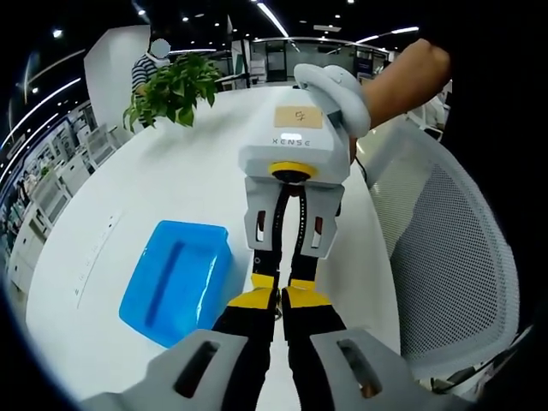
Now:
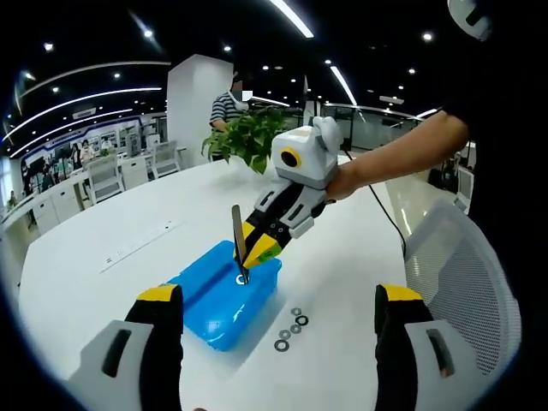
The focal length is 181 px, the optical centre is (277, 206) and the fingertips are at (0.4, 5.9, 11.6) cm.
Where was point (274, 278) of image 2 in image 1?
[226, 247]
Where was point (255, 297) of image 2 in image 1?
[215, 274]
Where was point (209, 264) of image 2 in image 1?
[156, 257]
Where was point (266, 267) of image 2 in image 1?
[212, 237]
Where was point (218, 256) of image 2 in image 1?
[161, 243]
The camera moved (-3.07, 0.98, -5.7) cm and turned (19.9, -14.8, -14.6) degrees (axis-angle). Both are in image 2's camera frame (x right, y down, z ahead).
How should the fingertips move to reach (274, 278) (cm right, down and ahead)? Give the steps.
Same point in image 1: (226, 247)
Lens distortion: too large to triangulate
Estimated depth ≈ 26.8 cm
Right of the camera ≈ -0.5 cm
Down from the camera ≈ 11.3 cm
From the fingertips = (right, down, depth) - fingertips = (-0.5, 11.3, 26.8) - (0.4, 5.9, 11.6) = (-0.9, 5.4, 15.2) cm
Is that point where the fingertips would close? no
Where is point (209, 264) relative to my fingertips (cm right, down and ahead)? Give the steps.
Same point in image 1: (156, 257)
Lens distortion: too large to triangulate
Estimated depth ≈ 28.6 cm
Right of the camera ≈ -11.8 cm
Down from the camera ≈ 10.0 cm
From the fingertips = (right, down, depth) - fingertips = (-11.8, 10.0, 28.6) - (0.4, 5.9, 11.6) = (-12.2, 4.1, 17.0) cm
Is that point where the fingertips would close? no
